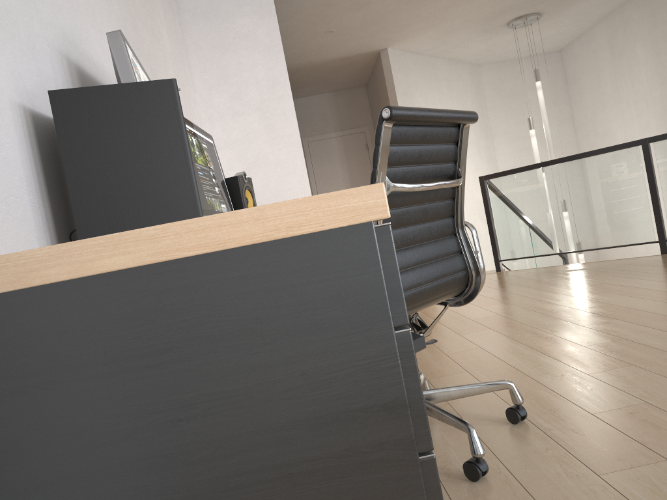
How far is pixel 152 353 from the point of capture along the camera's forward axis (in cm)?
65

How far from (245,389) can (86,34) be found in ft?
4.55

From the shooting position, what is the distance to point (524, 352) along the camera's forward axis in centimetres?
266

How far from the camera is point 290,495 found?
0.67m

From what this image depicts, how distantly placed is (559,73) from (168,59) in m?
7.05

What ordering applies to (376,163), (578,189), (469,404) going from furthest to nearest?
(578,189) > (469,404) > (376,163)

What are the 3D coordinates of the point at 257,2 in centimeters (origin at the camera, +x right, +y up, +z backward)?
(-48, 155, -363)

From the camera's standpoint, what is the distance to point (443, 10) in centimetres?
578

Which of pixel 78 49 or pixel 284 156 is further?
pixel 284 156

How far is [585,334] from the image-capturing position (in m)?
2.78

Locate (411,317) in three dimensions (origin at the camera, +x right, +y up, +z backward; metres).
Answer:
(0.27, -0.23, -1.99)

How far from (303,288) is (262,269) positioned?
0.05 metres

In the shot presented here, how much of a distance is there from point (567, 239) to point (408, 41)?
288 cm

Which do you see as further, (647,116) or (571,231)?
(647,116)

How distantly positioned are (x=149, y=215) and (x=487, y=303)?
342 cm

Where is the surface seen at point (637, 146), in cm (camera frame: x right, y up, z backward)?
(261, 89, -496)

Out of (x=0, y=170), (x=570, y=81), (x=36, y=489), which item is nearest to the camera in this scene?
(x=36, y=489)

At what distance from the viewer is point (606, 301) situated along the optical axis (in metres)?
3.45

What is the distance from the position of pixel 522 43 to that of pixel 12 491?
26.5ft

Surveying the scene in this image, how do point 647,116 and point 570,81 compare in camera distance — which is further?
point 570,81

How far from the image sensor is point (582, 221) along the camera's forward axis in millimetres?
5350

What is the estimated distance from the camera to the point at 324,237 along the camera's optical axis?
0.66m

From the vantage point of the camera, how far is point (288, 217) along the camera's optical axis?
66 cm
